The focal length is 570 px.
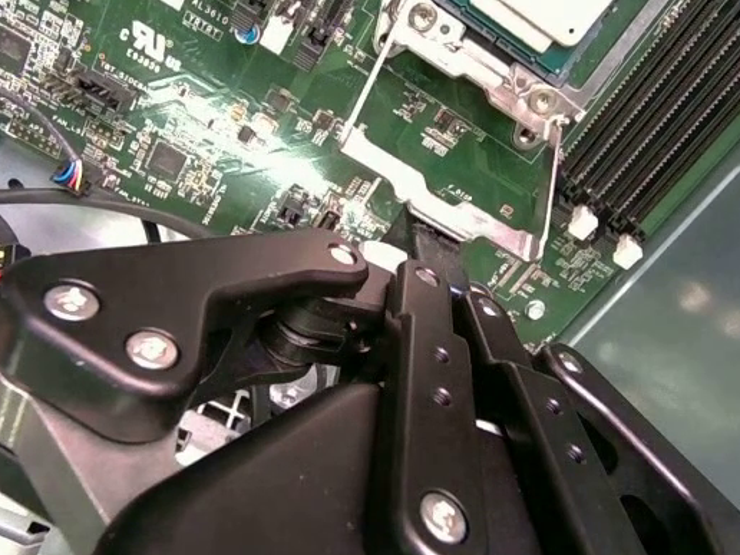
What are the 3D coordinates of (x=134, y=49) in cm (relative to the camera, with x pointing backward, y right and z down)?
(-18.1, -7.6, -7.3)

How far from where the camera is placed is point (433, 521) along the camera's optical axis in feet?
0.210

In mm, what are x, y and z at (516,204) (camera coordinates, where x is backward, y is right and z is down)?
(-203, 53, -26)

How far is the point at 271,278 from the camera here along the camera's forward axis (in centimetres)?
9.9

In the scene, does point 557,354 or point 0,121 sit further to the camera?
point 0,121

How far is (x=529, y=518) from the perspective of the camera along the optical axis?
0.264 feet

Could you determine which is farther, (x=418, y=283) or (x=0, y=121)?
(x=0, y=121)

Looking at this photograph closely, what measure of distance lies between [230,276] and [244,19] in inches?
3.90

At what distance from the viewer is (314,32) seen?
0.536 feet

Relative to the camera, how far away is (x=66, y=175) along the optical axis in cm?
18.1

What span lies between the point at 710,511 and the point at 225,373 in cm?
8.7

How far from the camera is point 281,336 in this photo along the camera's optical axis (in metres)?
0.114

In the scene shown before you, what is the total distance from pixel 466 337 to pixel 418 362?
33mm

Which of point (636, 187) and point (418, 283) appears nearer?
point (418, 283)

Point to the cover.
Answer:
(418, 190)

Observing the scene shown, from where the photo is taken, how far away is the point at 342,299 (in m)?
0.114

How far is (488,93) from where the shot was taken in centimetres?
17.9

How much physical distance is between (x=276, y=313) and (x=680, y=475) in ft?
0.265
